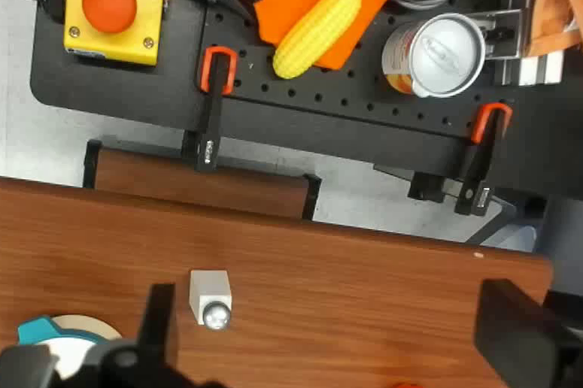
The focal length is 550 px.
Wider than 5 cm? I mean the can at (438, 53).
Yes
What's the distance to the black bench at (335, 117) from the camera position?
51.8 cm
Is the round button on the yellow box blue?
No, the button is orange-red.
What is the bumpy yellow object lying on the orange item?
An ear of corn.
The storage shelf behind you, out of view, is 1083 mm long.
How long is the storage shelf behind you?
The storage shelf is 1083 mm long.
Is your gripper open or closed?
It is open.
